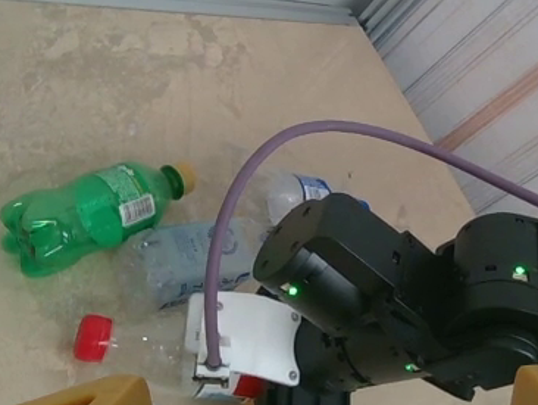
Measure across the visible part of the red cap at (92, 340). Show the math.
True span ≈ 3.1 cm
Edges: (89, 361), (98, 315)
Span in the image = √((98 − 89)² + (361 − 315)²) = 47 px
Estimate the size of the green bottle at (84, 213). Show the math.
True span ≈ 15.7 cm
Edges: (6, 248), (188, 168)
Span in the image = √((188 − 6)² + (248 − 168)²) = 199 px
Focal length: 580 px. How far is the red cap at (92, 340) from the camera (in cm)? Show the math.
Depth = focal length × true span / span in the image = 580 × 3.1 / 47 = 38.3 cm
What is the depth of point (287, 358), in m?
0.38
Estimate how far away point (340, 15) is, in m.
0.93
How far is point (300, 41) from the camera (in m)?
0.81
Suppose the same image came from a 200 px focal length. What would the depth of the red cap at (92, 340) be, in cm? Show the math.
Depth = focal length × true span / span in the image = 200 × 3.1 / 47 = 13.2 cm
